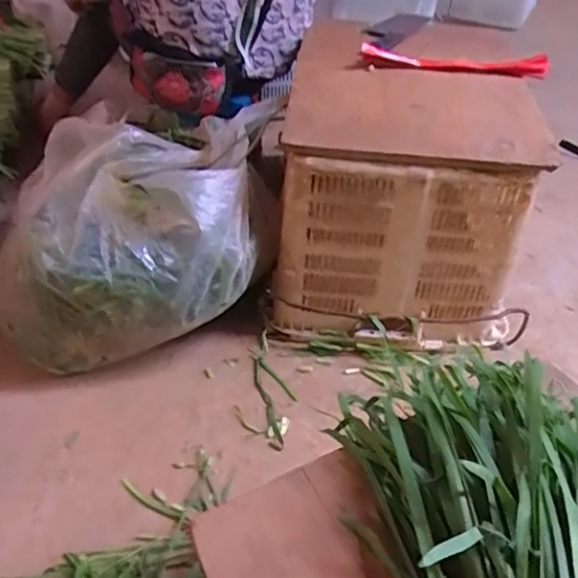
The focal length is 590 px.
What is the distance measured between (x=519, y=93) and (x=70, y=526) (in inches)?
40.22

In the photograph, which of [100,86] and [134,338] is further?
[100,86]

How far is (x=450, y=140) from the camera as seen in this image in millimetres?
975

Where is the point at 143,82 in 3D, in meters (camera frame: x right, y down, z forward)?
(-0.317, -0.449, 1.273)

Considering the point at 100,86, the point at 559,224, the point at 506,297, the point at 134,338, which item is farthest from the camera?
the point at 100,86

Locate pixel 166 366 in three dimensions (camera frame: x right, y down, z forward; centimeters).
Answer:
(-22.9, 14.5, 109.0)

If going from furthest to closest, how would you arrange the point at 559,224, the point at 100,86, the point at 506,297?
the point at 100,86 > the point at 559,224 > the point at 506,297

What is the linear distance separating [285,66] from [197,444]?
854 mm

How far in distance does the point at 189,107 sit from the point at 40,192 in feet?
1.346

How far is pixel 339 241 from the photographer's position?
1034 mm

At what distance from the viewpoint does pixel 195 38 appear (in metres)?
1.189

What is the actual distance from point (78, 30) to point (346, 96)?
101.1cm

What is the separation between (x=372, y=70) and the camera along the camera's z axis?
1.151 m

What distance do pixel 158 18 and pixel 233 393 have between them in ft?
2.459

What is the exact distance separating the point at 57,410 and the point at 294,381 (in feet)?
1.370

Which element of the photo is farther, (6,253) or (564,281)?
(564,281)

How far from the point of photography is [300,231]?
41.13 inches

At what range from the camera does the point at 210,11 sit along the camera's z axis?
116.2 cm

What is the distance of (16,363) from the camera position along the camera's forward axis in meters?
1.068

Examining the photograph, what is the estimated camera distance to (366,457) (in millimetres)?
535

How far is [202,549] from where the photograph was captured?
0.477 meters

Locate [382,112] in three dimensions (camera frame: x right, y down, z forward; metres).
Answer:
(0.164, -0.311, 1.030)

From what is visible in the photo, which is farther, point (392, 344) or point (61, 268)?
point (392, 344)
